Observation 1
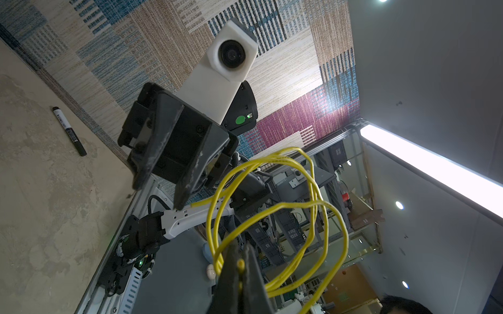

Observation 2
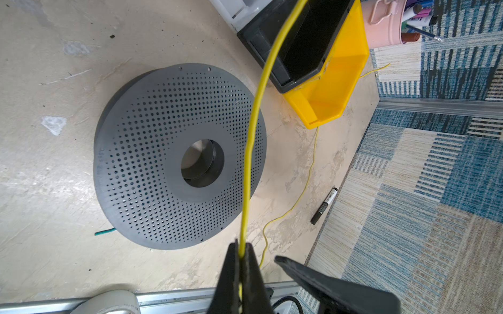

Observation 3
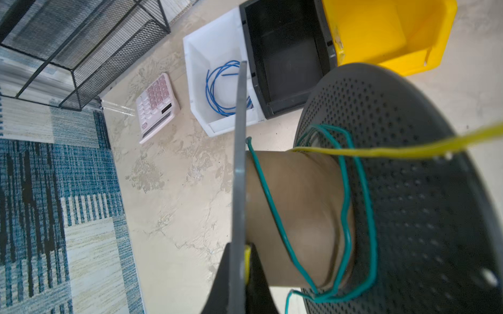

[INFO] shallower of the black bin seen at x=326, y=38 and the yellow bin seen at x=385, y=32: black bin
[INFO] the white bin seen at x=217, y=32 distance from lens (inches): 12.9
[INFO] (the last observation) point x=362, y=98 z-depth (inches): 3.8
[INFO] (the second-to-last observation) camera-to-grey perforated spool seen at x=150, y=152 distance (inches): 6.4
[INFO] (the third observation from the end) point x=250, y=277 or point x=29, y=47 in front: point x=250, y=277
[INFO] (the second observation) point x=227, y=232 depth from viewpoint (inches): 14.1
